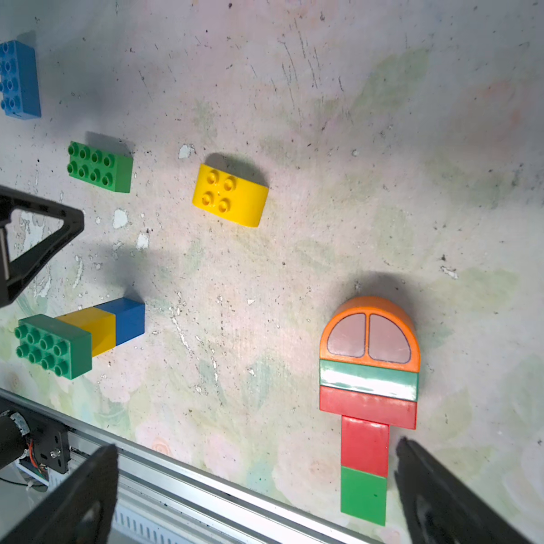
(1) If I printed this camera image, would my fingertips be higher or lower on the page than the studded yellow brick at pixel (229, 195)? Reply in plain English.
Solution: In the camera image, the fingertips appear lower than the studded yellow brick at pixel (229, 195).
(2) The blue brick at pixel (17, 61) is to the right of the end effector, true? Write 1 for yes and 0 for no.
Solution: 0
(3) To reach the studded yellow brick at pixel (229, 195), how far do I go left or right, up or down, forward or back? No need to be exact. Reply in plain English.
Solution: 2 cm left, 4 cm up and 18 cm forward in the hand's frame.
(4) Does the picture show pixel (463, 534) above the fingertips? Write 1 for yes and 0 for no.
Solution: 0.
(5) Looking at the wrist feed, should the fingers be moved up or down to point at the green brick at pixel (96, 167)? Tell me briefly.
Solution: Camera frame says up.
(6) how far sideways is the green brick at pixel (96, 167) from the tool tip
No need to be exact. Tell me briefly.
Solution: 15 cm left or so.
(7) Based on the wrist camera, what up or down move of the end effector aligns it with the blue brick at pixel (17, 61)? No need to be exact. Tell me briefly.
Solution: Moving 14 cm up aligns it.
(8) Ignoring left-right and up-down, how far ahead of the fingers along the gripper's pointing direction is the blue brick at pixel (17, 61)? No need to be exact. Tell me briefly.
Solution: 31 cm ahead.
